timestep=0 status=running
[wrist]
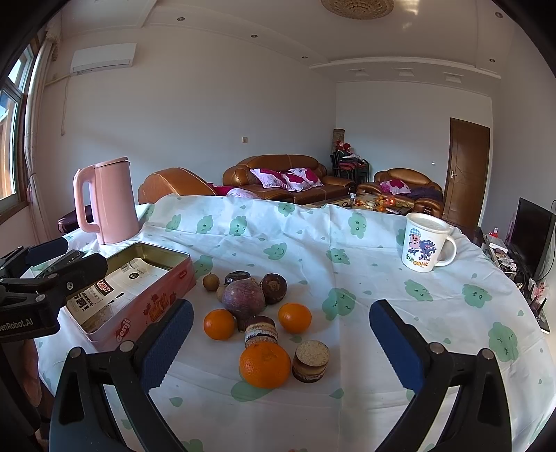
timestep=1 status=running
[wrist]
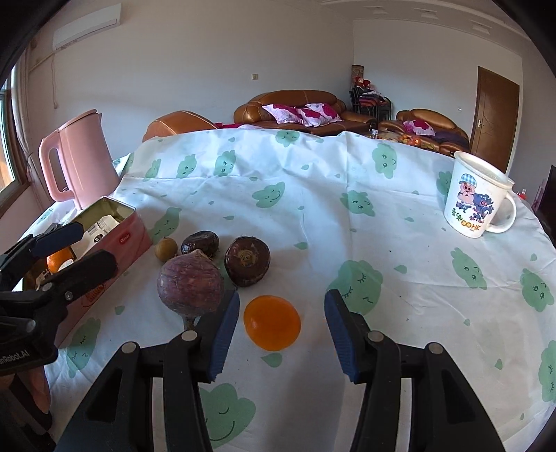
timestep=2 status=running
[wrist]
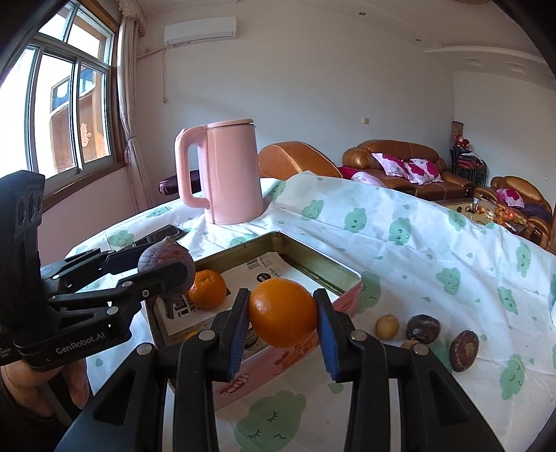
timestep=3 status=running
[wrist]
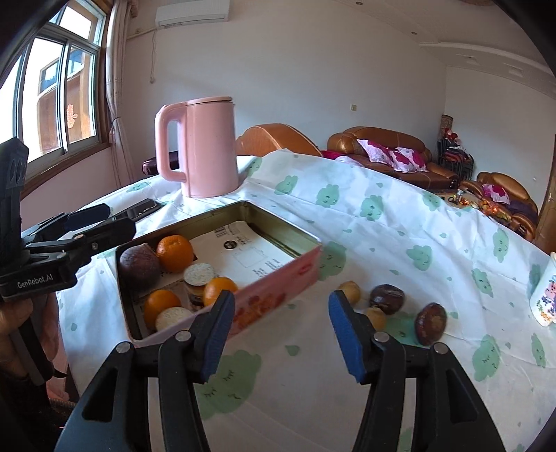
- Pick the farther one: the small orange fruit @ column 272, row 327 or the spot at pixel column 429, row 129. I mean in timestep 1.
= spot at pixel column 429, row 129
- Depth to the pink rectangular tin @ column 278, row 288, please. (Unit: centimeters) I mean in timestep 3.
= 18.8
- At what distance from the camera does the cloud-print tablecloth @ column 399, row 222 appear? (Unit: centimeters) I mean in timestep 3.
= 34.4
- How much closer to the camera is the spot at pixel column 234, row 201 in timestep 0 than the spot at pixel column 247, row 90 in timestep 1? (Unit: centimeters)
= 176.4
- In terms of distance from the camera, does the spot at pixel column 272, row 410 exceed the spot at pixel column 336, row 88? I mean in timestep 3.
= no
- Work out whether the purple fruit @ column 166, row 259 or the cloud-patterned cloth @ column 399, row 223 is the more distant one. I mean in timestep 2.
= cloud-patterned cloth
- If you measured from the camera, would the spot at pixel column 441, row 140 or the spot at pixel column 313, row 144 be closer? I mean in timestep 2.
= spot at pixel column 313, row 144
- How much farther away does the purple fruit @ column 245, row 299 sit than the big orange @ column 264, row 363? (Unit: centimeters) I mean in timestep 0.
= 7.2
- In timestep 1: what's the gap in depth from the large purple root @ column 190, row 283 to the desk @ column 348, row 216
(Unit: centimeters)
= 11.4
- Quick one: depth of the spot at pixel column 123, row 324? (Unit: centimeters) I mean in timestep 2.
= 8.0
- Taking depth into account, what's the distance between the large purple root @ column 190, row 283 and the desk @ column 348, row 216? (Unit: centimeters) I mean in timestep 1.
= 18.8
